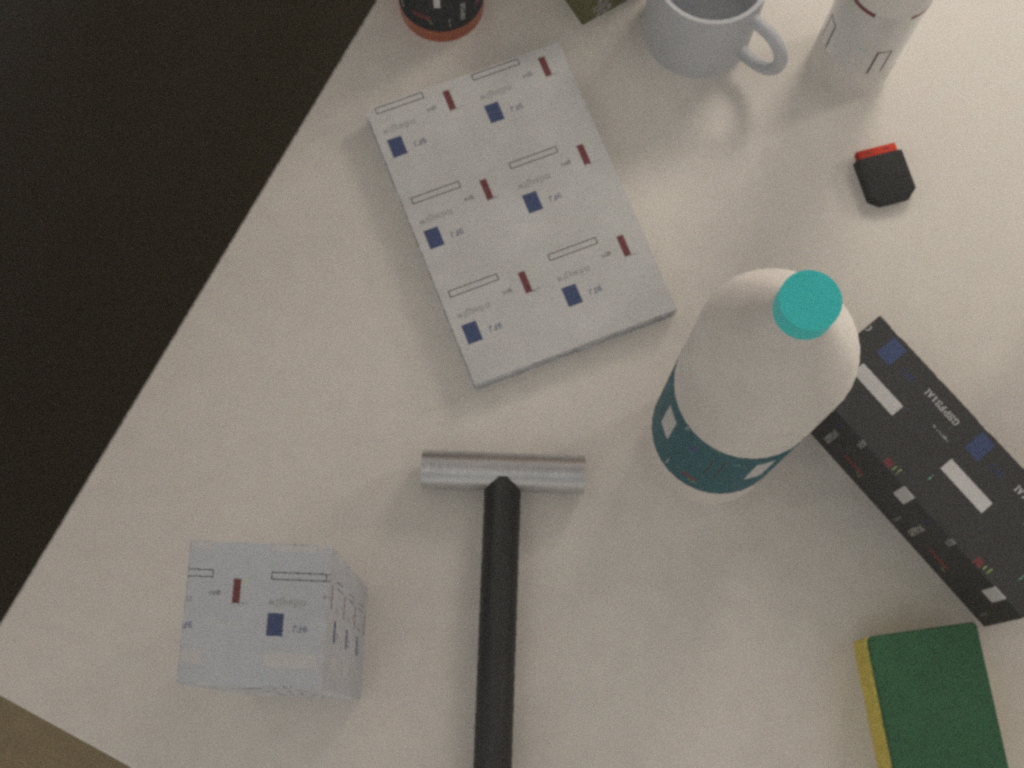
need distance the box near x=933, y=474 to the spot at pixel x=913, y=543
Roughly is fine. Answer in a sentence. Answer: The direct distance between the box near x=933, y=474 and the spot at pixel x=913, y=543 works out to 7 cm.
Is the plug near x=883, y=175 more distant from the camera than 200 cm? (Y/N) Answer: N
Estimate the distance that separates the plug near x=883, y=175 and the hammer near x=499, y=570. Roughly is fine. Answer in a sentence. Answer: A straight line from the plug near x=883, y=175 to the hammer near x=499, y=570 would be 40 cm long.
